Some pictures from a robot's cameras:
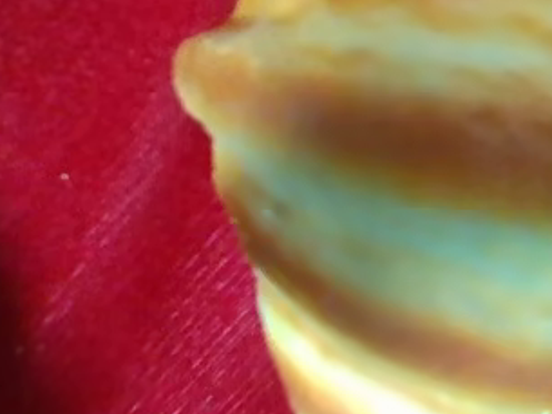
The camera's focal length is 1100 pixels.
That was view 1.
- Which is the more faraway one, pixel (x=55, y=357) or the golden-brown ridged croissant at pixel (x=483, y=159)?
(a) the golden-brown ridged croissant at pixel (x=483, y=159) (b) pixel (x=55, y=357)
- (b)
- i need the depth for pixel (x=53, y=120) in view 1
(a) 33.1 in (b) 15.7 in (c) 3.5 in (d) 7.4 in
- (d)
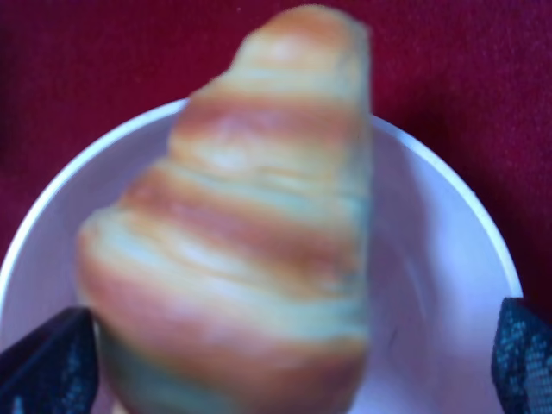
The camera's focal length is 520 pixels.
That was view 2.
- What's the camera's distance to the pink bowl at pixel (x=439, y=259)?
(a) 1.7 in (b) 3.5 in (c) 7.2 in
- (c)
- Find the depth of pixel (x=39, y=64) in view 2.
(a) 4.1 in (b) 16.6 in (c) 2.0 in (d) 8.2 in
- (d)
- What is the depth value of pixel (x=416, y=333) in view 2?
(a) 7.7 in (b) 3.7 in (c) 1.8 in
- (a)
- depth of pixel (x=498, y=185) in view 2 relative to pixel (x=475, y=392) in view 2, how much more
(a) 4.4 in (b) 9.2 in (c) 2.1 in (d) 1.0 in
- (c)
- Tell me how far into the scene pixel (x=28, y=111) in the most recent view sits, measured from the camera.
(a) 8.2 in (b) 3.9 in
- (a)
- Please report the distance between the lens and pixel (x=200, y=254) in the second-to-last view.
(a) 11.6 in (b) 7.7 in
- (b)
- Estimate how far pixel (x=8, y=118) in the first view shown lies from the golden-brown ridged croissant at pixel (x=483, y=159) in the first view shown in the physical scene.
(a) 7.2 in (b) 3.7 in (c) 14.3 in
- (b)
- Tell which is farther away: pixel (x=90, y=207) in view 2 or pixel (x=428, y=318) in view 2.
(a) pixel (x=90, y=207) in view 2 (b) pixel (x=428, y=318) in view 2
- (b)
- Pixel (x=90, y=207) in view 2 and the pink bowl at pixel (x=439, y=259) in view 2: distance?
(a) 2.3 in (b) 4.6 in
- (b)
